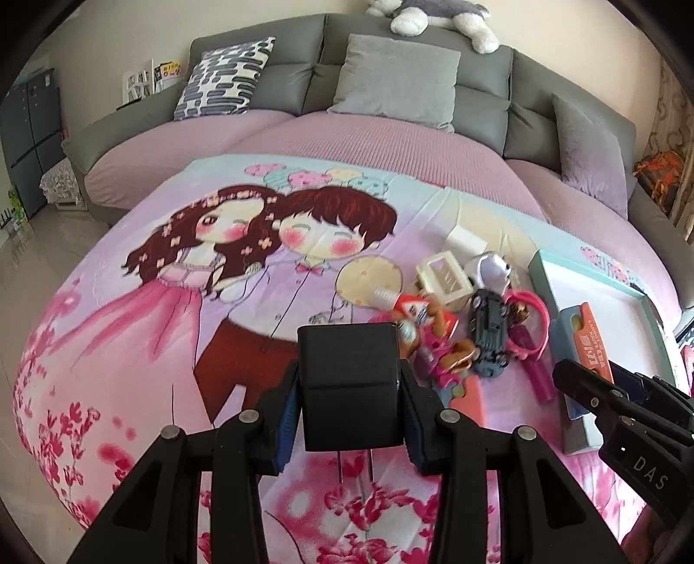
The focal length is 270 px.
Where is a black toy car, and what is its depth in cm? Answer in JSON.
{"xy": [488, 326], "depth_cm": 19.1}
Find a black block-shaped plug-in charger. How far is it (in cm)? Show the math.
Pixel: (348, 365)
Endpoints: (302, 389), (398, 385)
Size in pixels = sqrt((398 - 302)**2 + (389 - 385)**2) = 96 px
Actual size ~ 3.6 cm
Depth = focal length * actual size / size in pixels = 270 * 3.6 / 96 = 10.1 cm
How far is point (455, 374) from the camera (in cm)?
16.9
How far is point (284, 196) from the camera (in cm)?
31.6
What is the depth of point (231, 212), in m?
0.288
